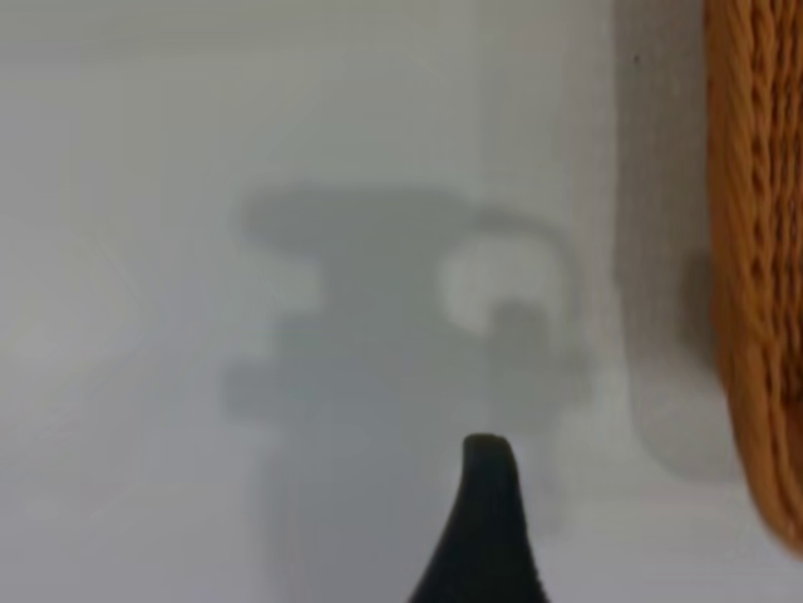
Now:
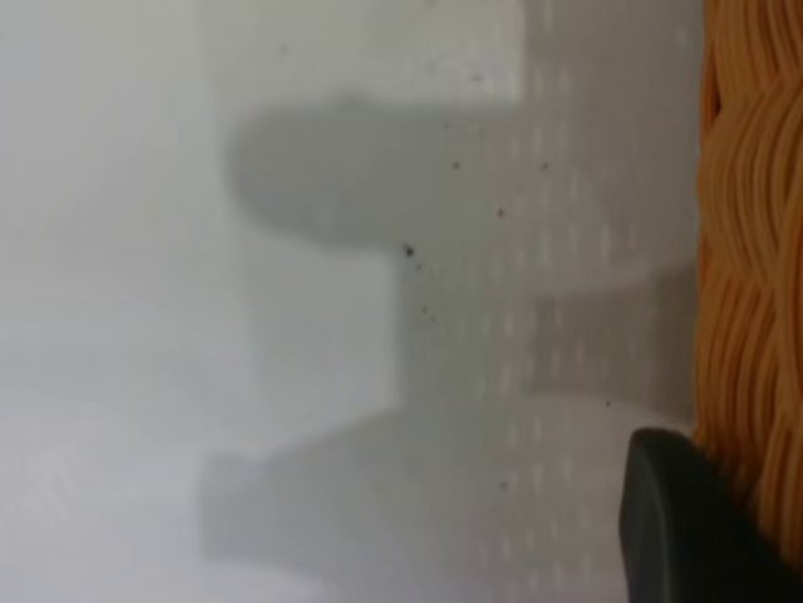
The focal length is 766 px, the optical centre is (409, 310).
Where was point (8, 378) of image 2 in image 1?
[407, 79]
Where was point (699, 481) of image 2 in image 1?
on the gripper
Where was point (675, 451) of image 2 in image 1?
on the gripper
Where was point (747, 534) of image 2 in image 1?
on the gripper
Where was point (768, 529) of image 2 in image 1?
on the gripper
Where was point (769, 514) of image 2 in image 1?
on the gripper
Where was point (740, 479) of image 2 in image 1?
on the gripper
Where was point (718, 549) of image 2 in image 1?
on the gripper
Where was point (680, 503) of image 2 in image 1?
on the gripper
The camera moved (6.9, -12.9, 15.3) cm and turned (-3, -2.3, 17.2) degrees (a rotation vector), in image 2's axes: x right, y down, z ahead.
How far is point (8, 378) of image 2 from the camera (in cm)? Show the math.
Same point in image 1: (407, 79)
Lens distortion: small
Corrected for the turn = (407, 79) rotated by (3, 2.3, -17.2) degrees = (362, 42)
Shift in x = 362 − 8 = 354 px
Pixels from centre = 362 − 409 = -47 px
Depth = (focal length × move right − pixels from centre × move ahead) ÷ shift = (766 × 6.9 − (-47) × 15.3) ÷ 354 = (5285.4 − (-719.1)) ÷ 354 = 6004.5 ÷ 354 = 17.0 cm
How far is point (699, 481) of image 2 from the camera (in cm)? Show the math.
Same point in image 1: it moves with the camera, so can't triangulate
Depth ≈ 10.7 cm
